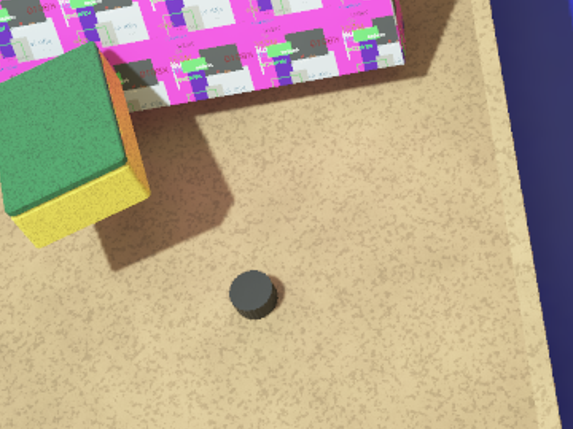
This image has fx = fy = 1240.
* **the cap at pixel 253,294 camera range (cm):** 73.5
* **line length the sponge at pixel 66,145 to the cap at pixel 253,294 (cm):** 13.8
* **range to the point at 419,242 (cm):** 74.0
* **the sponge at pixel 66,145 camera depth (cm):** 71.4
* **range to the point at 257,193 (cm):** 78.5
